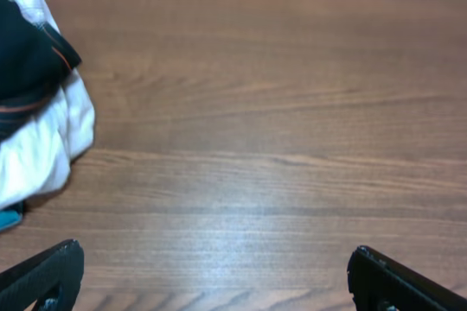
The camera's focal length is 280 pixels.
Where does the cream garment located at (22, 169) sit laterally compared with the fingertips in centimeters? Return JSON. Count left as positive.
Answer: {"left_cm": 18.4}
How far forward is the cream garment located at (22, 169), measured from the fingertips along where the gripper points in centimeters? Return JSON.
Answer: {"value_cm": 15.8}
